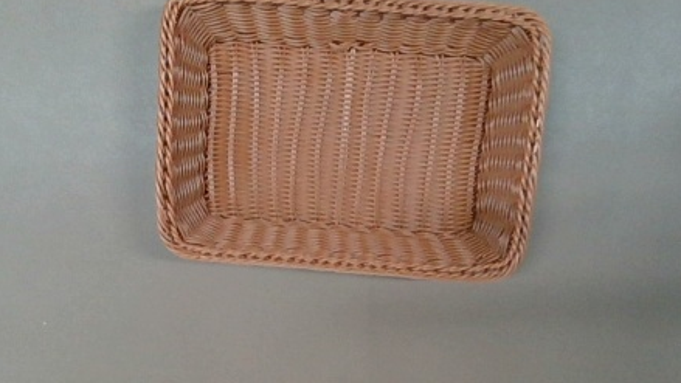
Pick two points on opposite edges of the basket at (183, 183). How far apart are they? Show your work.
Real size ≈ 34.3 cm
Edge pixels: (159, 117), (541, 148)
Size in pixels = sqrt((541 - 159)^2 + (148 - 117)^2) = 383 px
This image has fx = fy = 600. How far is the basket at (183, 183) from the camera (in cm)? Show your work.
Distance from the camera = focal length * real size / size in pixels = 600 * 34.3 / 383 = 53.7 cm
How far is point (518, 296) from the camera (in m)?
0.626
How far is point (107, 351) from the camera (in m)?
0.643
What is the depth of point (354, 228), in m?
0.613
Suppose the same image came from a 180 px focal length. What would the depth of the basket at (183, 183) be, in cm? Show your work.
Distance from the camera = focal length * real size / size in pixels = 180 * 34.3 / 383 = 16.1 cm
